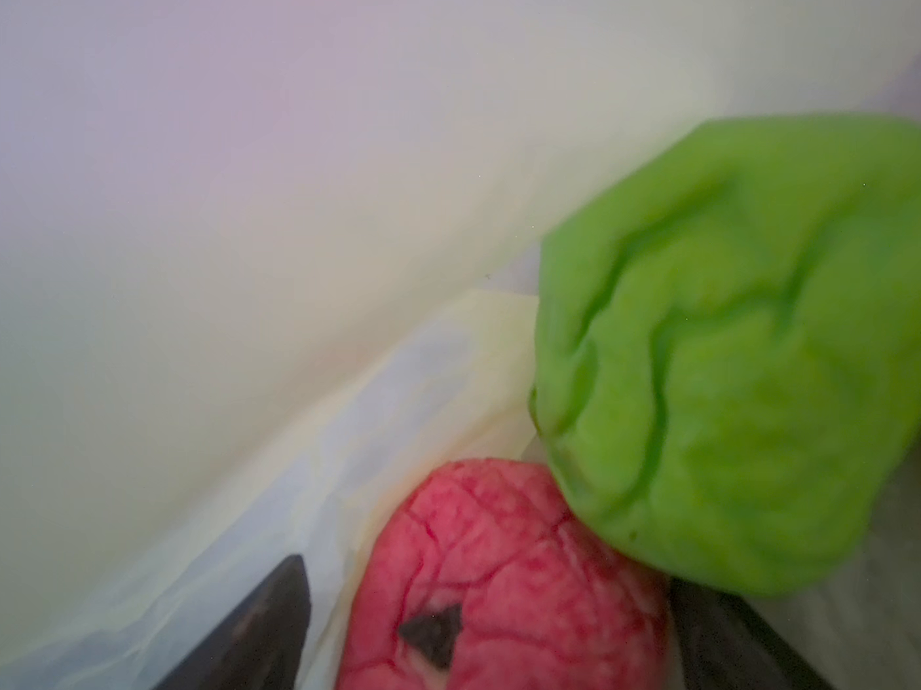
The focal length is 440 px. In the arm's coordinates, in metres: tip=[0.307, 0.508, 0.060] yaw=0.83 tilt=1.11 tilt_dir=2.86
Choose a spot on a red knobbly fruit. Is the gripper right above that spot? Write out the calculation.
Red knobbly fruit: at (500, 623)
Where the gripper would land: (481, 577)
Error right in the image ≈ 0.016 m
Error up in the image ≈ -0.006 m
Image right, in the arm's axes = (cos(yaw), sin(yaw)) = (cos(0.83), sin(0.83)) = (0.675, 0.738)
Image up, in the arm's axes = (-sin(yaw), cos(yaw)) = (-0.738, 0.675)
Move = error right × image right + error up × image up = 0.016 × (0.675, 0.738) + (-0.006) × (-0.738, 0.675) = (0.015, 0.008) m
Target = tip + move = (0.307, 0.508) + (0.015, 0.008) = (0.322, 0.516) m
Distance to move = √(0.015² + 0.008²) = 0.017 m
Lined up (within 0.02 m)? 0.017 < 0.02, so yes
